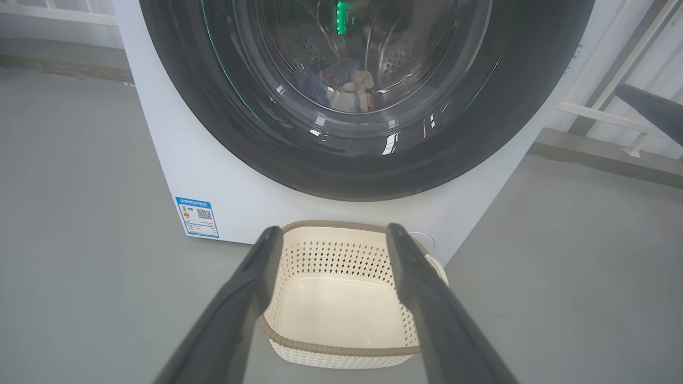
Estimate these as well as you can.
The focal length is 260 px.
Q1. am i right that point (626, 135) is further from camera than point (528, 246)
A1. yes

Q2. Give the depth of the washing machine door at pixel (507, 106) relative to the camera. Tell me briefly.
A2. About 30.6 cm from the camera.

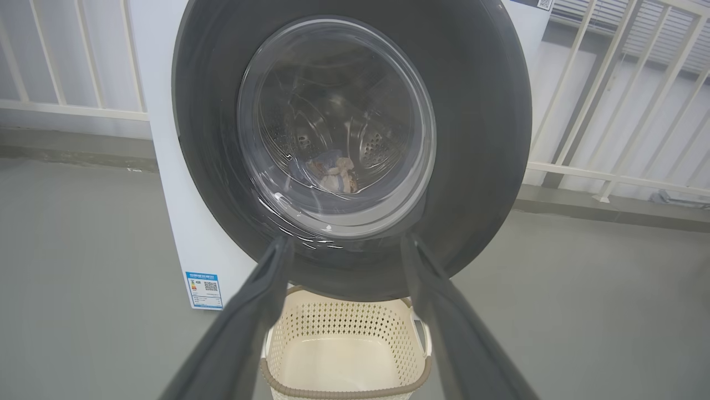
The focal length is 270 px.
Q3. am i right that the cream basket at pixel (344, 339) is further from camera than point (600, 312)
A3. no

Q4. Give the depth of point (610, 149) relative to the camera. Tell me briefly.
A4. About 142.9 cm from the camera.

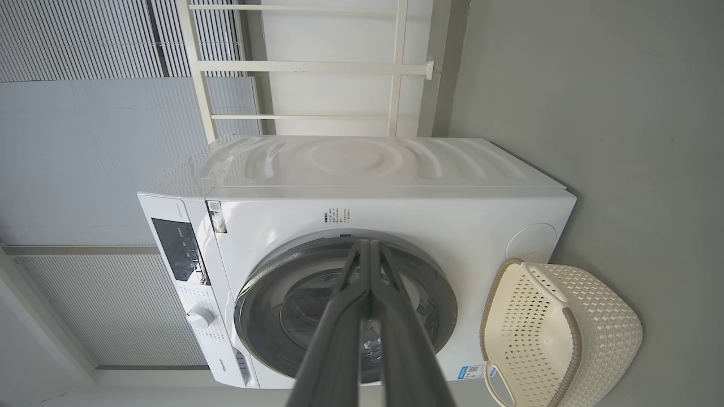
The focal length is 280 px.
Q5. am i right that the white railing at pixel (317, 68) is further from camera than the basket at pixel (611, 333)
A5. yes

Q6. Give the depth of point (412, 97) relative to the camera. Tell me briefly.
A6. About 126.9 cm from the camera.

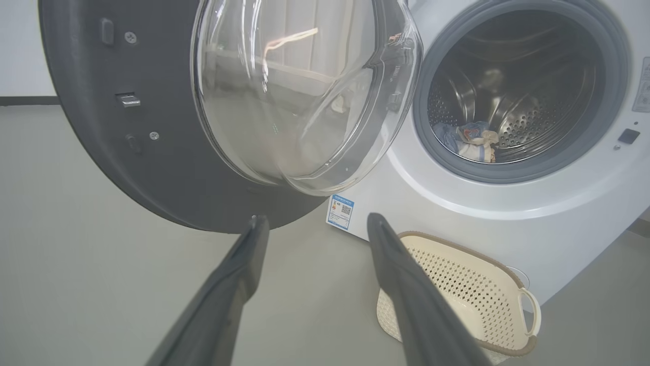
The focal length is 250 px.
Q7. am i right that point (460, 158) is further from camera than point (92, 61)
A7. yes

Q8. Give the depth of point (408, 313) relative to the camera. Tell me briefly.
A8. About 6.4 cm from the camera.

